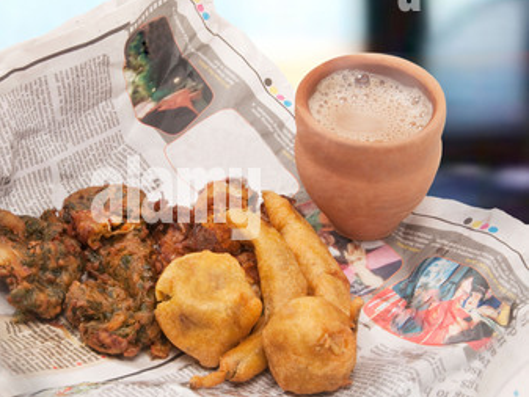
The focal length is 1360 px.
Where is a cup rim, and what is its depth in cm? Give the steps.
Location: (372, 63)
Edges: (297, 88), (445, 101)
Apparent size = sqrt((445 - 297)**2 + (101 - 88)**2) = 149 px
Physical size ~ 7.4 cm
Depth = focal length * physical size / apparent size = 1360 * 7.4 / 149 = 67.5 cm
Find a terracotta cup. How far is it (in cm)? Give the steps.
Location: (368, 165)
Edges: (355, 239), (382, 54)
Apparent size = sqrt((382 - 355)**2 + (239 - 54)**2) = 187 px
Physical size ~ 9.2 cm
Depth = focal length * physical size / apparent size = 1360 * 9.2 / 187 = 66.9 cm
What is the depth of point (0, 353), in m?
0.645
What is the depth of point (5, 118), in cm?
71.3
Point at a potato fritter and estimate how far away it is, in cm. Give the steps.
Location: (206, 305)
Edges: (197, 253), (217, 364)
Apparent size = sqrt((217 - 197)**2 + (364 - 253)**2) = 113 px
Physical size ~ 5.3 cm
Depth = focal length * physical size / apparent size = 1360 * 5.3 / 113 = 63.8 cm
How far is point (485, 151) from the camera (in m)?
0.730
